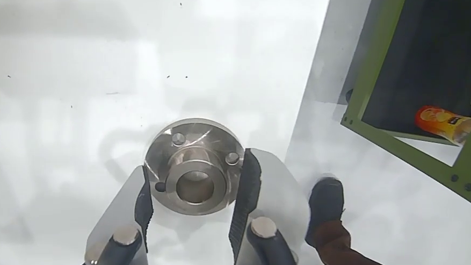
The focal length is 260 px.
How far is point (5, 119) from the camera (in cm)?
13.5
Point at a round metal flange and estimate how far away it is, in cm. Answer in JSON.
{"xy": [191, 144], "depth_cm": 12.9}
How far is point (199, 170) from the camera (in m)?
0.122
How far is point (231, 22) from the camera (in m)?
0.114
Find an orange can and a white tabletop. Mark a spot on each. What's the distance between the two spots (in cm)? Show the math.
Orange can: pixel (444, 123), depth ≈ 57.5 cm
White tabletop: pixel (26, 58), depth ≈ 12.2 cm
Offset in the image plane ≈ 67.0 cm
Depth offset = 57.5 − 12.2 = 45.3 cm
Distance = √(offset in the image plane² + depth offset²) = √(67.0² + 45.3²) = 80.9 cm
